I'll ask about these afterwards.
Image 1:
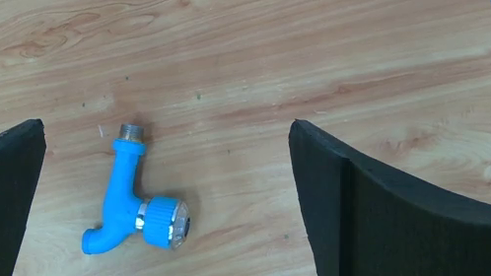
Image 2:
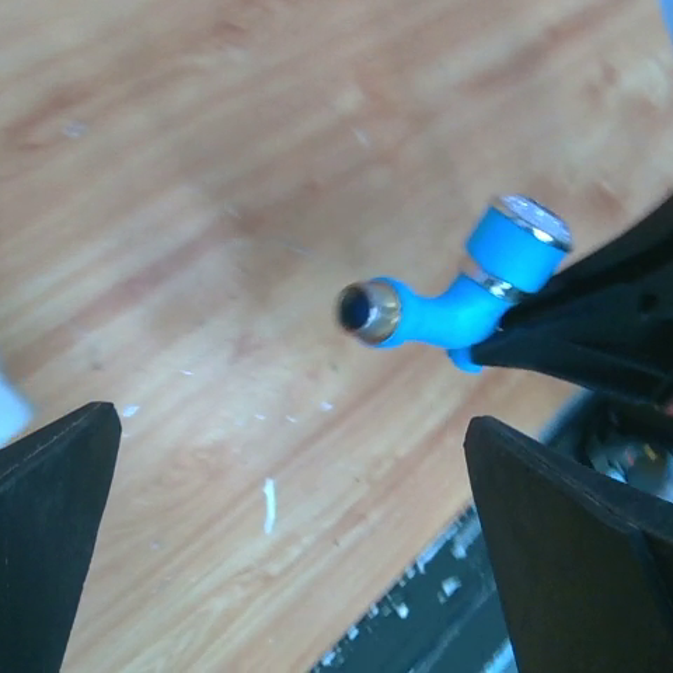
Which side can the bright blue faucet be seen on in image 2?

right

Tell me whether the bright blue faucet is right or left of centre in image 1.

left

